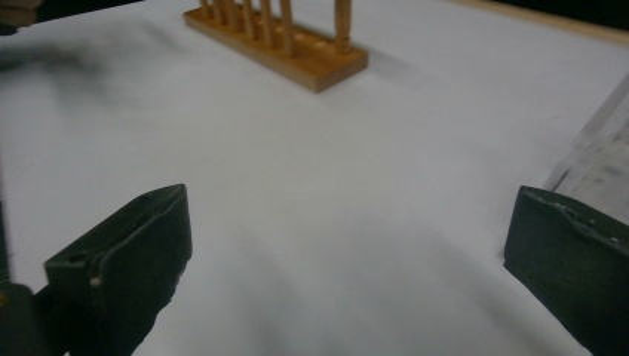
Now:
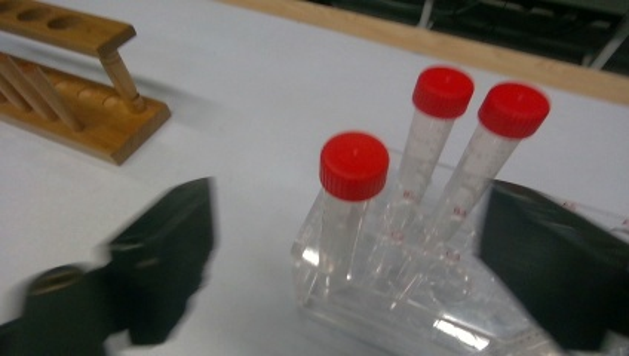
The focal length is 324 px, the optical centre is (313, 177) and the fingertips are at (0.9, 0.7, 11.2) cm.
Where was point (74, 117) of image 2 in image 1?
[292, 47]
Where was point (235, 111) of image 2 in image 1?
[433, 75]
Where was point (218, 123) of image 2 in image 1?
[415, 81]
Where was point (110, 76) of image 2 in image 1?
[337, 10]
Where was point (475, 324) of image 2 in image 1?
out of view
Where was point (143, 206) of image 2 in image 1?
[334, 128]
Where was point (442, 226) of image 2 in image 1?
out of view
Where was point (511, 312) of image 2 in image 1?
out of view
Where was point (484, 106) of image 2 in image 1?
out of view
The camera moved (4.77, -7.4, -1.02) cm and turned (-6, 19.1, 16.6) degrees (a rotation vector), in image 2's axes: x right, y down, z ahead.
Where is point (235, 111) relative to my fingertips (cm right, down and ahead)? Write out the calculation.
Same point in image 1: (433, 75)
Lens distortion: small
Without the rotation = (433, 75) rotated by (6, -19.1, -16.6) degrees = (286, 28)
Parallax in y = 28 - 111 = -83 px
Pixels from centre = 28 - 177 = -149 px
Depth = (focal length * move down - pixels from centre * move ahead) / parallax = (324 * (-7.4) - (-149) * (-1.02)) / (-83) = (-2397.6 - 151.98) / (-83) = -2549.58 / (-83) = 30.7 cm
Right of the camera = (x - centre x) * depth / focal length = (235 - 313) * 30.7 / 324 = -7.4 cm
Down from the camera = (y - centre y) * depth / focal length = (111 - 177) * 30.7 / 324 = -6.3 cm
From the fingertips = (right, down, depth) - fingertips = (-7.4, -6.3, 30.7) - (0.9, 0.7, 11.2) = (-8.3, -7.0, 19.5) cm
Would closing now pinch that exact spot? no
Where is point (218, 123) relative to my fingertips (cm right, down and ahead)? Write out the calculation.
Same point in image 1: (415, 81)
Lens distortion: small
Without the rotation = (415, 81) rotated by (6, -19.1, -16.6) degrees = (271, 37)
Parallax in y = 37 - 123 = -86 px
Pixels from centre = 37 - 177 = -140 px
Depth = (focal length * move down - pixels from centre * move ahead) / parallax = (324 * (-7.4) - (-140) * (-1.02)) / (-86) = (-2397.6 - 142.8) / (-86) = -2540.4 / (-86) = 29.5 cm
Right of the camera = (x - centre x) * depth / focal length = (218 - 313) * 29.5 / 324 = -8.6 cm
Down from the camera = (y - centre y) * depth / focal length = (123 - 177) * 29.5 / 324 = -4.9 cm
From the fingertips = (right, down, depth) - fingertips = (-8.6, -4.9, 29.5) - (0.9, 0.7, 11.2) = (-9.5, -5.6, 18.3) cm
Would closing now pinch that exact spot? no
